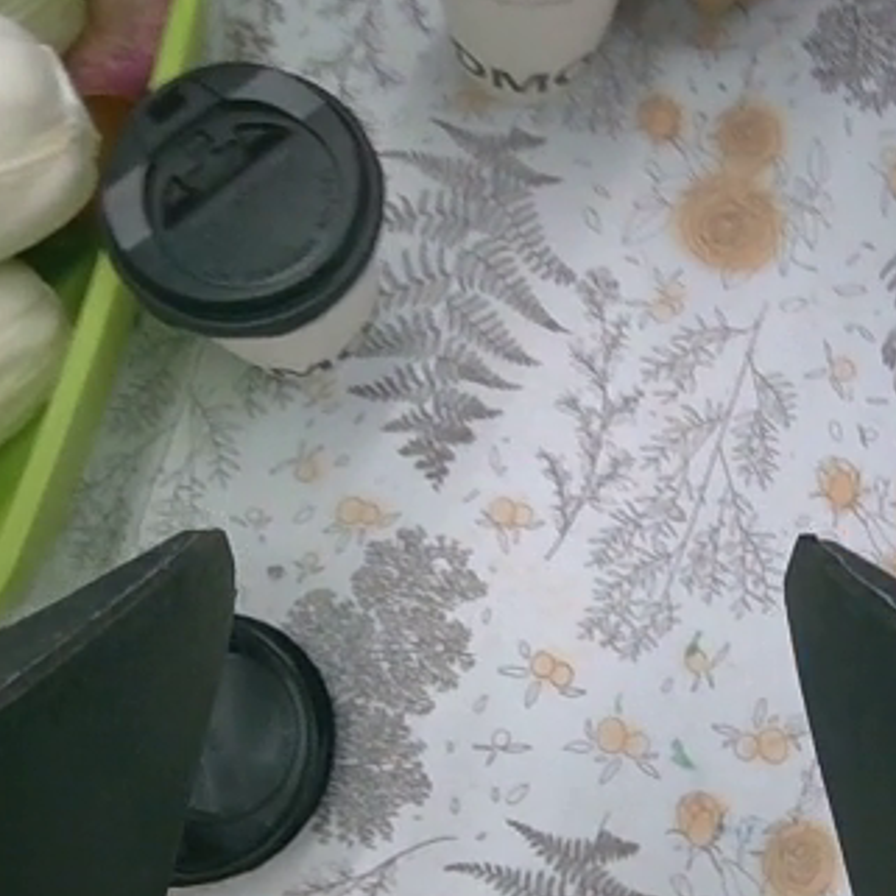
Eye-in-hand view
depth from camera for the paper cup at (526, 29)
40.4 centimeters.
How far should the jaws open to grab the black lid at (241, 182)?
8.4 centimeters.
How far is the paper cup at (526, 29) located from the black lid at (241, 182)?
13.2 centimeters.
